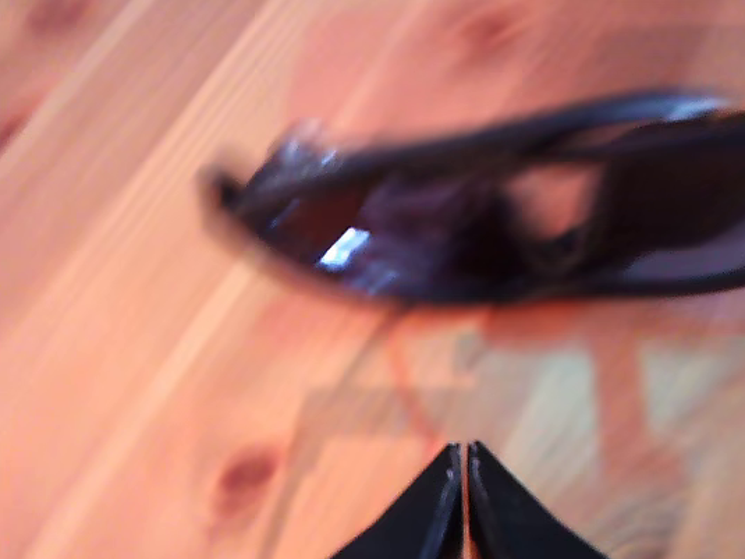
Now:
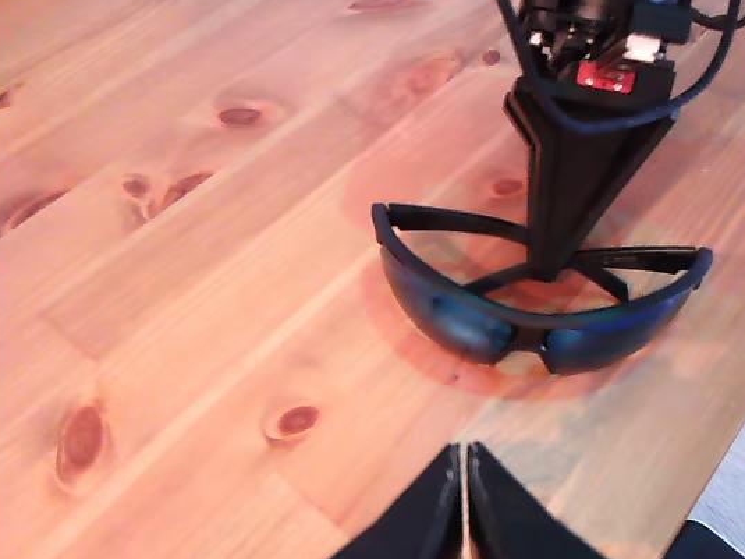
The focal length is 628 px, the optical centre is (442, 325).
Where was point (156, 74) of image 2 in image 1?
out of view
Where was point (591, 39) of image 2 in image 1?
out of view
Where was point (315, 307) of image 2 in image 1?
[241, 282]
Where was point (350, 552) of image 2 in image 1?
on the gripper
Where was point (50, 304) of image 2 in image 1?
out of view
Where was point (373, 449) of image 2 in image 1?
[379, 502]
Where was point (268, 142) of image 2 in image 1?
[118, 29]
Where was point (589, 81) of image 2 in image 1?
out of view
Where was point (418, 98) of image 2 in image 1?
out of view
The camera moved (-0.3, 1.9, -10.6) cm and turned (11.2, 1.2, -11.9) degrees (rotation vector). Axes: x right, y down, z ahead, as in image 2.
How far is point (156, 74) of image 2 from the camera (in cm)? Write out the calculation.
Match in image 1: out of view, so can't triangulate
Estimated depth ≈ 36.6 cm
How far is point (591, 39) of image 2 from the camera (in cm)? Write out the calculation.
Match in image 1: out of view, so can't triangulate
Estimated depth ≈ 22.4 cm
